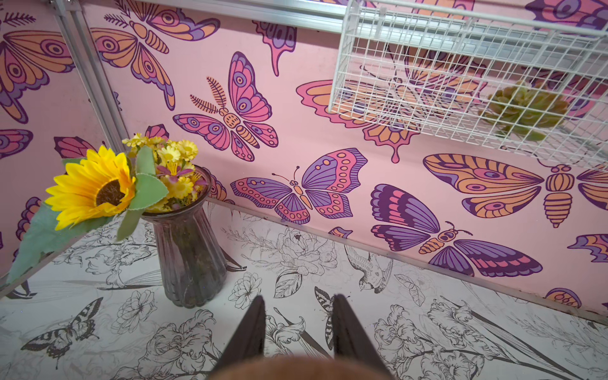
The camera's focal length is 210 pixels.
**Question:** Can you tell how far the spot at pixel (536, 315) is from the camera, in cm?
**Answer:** 42.8 cm.

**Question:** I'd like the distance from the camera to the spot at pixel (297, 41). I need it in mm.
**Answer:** The spot at pixel (297, 41) sits about 343 mm away.

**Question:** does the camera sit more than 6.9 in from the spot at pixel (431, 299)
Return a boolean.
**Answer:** True

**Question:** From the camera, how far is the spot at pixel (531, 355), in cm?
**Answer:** That's 37.1 cm.

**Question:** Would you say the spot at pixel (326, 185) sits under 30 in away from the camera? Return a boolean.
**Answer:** True

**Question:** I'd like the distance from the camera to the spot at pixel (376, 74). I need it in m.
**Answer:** Depth: 0.339 m.

